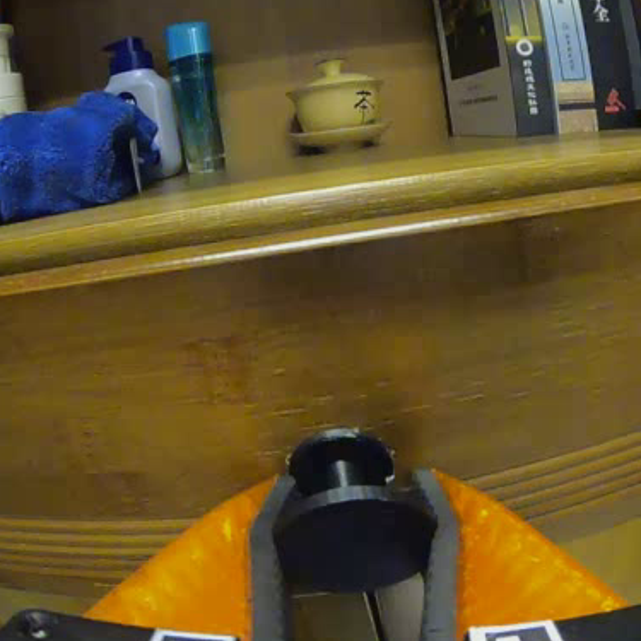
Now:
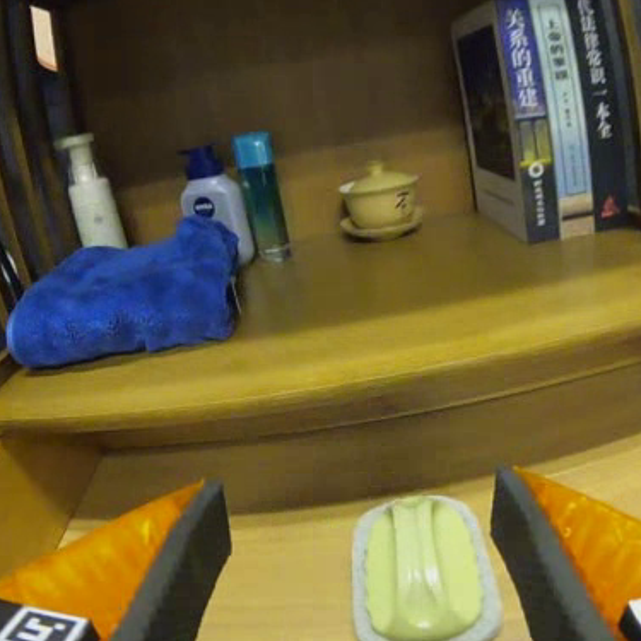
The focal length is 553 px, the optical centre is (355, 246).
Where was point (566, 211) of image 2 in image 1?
[563, 99]
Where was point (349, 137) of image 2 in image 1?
[305, 47]
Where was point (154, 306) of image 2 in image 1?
[14, 143]
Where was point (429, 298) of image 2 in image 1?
[387, 168]
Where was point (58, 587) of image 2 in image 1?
on the gripper
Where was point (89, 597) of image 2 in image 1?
on the gripper
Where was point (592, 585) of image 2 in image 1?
on the gripper
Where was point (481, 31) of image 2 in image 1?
out of view
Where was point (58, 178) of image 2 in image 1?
out of view
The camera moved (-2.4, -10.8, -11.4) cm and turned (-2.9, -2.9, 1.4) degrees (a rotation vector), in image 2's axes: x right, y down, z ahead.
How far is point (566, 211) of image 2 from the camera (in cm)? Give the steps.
Match in image 1: (563, 99)
Lens distortion: too large to triangulate
Depth by eye ≈ 46.9 cm
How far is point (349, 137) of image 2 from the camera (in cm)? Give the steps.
Match in image 1: (305, 47)
Lens distortion: too large to triangulate
Depth by eye ≈ 61.6 cm
